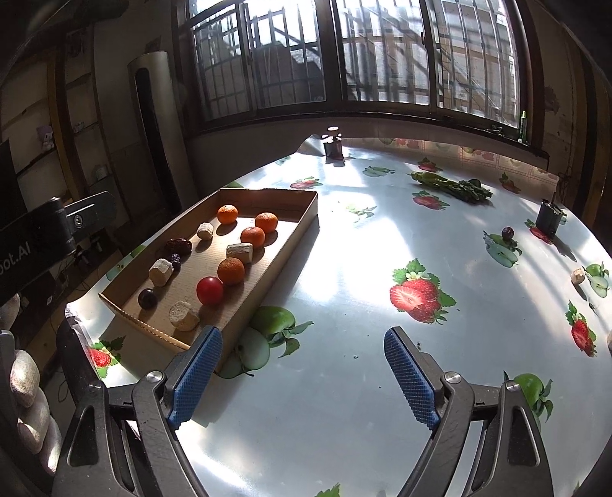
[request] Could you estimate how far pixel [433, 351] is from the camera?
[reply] I'd estimate 171mm.
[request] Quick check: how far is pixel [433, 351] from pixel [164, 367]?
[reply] I'd say 248mm.
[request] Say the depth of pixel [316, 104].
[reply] Maybe 1296mm.
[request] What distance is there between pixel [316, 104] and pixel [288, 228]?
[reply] Close to 1385mm.
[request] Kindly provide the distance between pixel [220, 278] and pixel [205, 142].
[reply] It's about 1908mm.
